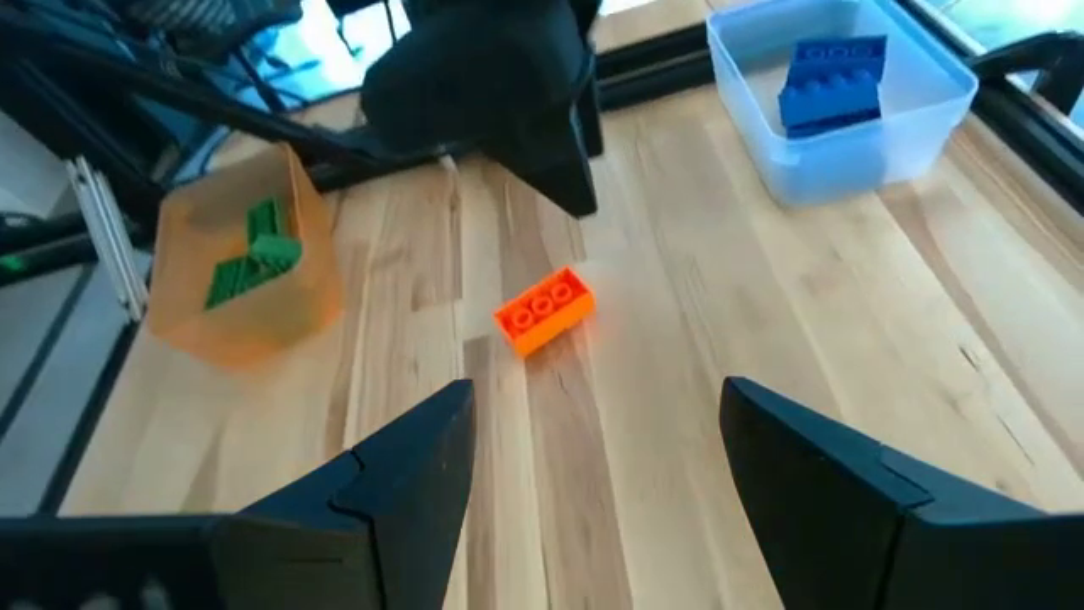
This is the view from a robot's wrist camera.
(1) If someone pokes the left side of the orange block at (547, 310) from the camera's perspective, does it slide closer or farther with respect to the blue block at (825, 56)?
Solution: Closer
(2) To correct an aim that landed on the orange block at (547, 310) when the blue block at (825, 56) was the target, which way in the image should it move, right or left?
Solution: Right
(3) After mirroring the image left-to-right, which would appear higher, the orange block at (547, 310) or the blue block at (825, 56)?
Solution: The blue block
